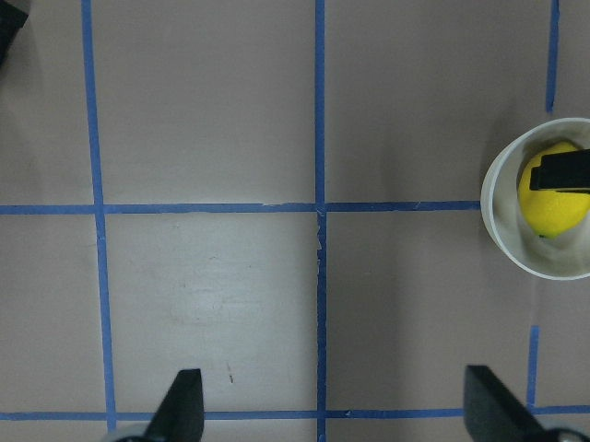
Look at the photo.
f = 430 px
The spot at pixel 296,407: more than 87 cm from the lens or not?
no
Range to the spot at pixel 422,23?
about 44.2 cm
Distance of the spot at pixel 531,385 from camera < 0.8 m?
yes
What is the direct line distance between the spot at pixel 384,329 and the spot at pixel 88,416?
about 35.6 cm
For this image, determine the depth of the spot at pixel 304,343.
about 48.4 cm
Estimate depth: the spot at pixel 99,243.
about 46.9 cm
